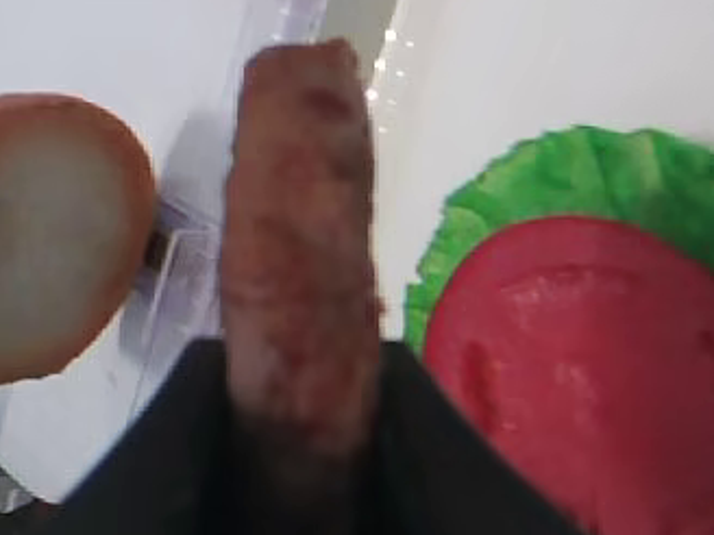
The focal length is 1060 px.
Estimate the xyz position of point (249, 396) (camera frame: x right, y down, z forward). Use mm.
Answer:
(-10, 12, 101)

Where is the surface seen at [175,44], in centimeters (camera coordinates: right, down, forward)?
(-6.3, -7.7, 36.1)

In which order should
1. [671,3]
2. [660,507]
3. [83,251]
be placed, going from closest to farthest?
[660,507]
[671,3]
[83,251]

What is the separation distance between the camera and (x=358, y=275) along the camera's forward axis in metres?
0.10

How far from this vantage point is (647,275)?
0.763 feet

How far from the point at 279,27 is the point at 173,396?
0.24 meters

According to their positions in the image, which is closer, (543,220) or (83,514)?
(83,514)

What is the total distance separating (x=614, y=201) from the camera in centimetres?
24.7

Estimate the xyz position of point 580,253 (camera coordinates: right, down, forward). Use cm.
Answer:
(4.9, -0.3, 24.0)

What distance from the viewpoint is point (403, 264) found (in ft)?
1.02

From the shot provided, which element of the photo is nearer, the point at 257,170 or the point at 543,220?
the point at 257,170

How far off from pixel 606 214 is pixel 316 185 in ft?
0.51

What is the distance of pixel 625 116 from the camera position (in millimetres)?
273

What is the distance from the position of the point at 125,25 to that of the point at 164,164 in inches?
2.20

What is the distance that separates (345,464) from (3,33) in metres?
0.36

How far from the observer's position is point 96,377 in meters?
0.39

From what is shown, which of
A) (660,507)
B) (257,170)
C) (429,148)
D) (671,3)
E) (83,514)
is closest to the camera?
(83,514)

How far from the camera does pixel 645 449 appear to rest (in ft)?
0.77

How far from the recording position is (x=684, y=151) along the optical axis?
0.783 ft

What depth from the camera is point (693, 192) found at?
23.8cm
